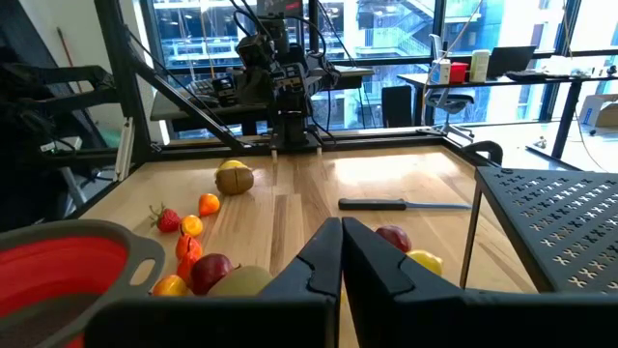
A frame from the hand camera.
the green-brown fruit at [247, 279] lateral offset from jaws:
7 cm to the left
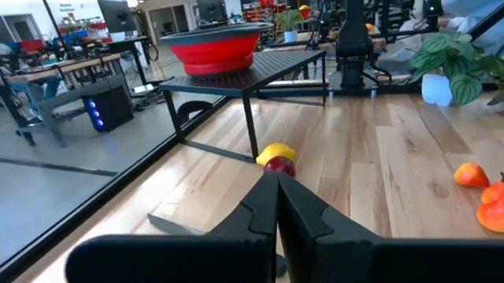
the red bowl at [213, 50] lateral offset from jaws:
8 cm to the left
